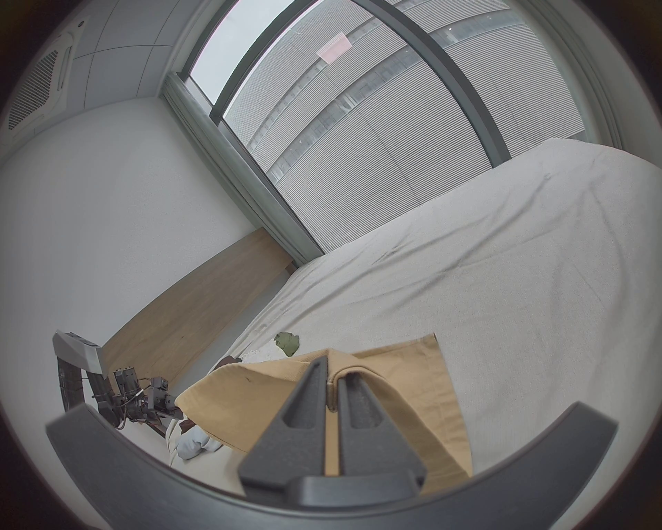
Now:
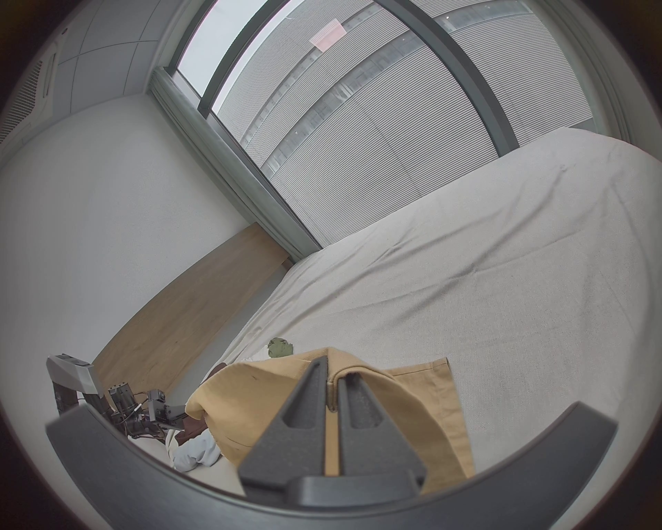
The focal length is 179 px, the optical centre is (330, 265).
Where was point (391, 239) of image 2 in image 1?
[389, 243]
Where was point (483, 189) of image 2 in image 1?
[474, 197]
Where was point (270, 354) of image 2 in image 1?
[277, 345]
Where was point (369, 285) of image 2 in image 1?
[369, 282]
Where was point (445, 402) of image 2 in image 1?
[434, 367]
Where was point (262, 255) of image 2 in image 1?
[267, 258]
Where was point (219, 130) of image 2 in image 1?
[229, 137]
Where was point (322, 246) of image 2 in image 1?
[324, 252]
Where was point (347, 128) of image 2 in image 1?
[351, 140]
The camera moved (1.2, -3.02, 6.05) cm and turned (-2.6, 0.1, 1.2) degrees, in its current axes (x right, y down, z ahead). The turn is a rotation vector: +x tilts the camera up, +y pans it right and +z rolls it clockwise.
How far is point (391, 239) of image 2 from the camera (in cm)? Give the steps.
In image 1: (389, 243)
Lens distortion: small
Without the rotation = (389, 243) rotated by (2.6, -0.1, -1.2) degrees = (388, 233)
Parallax in y = 233 - 239 = -6 px, too small to triangulate
Depth by eye: about 64.0 cm
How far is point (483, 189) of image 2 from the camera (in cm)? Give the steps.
In image 1: (474, 197)
Lens distortion: too large to triangulate
Depth by eye: about 45.1 cm
